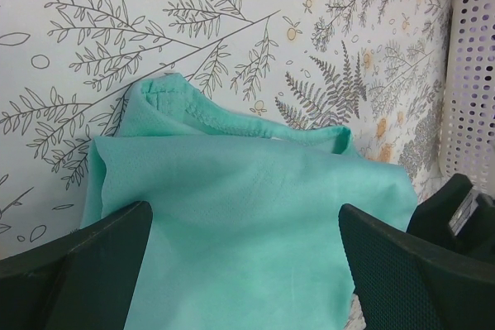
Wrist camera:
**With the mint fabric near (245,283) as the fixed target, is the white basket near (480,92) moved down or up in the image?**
down

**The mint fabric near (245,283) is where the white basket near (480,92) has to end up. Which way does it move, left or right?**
left

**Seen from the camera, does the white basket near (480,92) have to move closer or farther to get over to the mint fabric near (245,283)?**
closer

